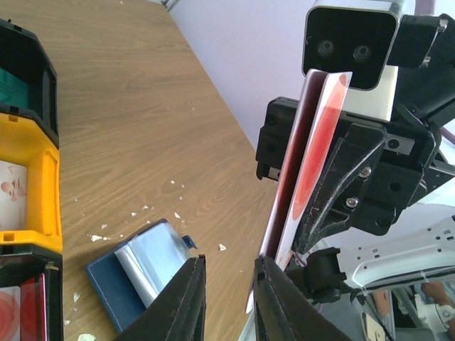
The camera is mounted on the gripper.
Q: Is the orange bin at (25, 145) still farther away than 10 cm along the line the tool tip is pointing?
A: yes
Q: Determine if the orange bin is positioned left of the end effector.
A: yes
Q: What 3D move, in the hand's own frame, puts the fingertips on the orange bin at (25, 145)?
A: left by 21.0 cm, down by 2.6 cm, forward by 20.1 cm
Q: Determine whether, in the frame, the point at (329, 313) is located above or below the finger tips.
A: below
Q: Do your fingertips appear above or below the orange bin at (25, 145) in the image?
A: below
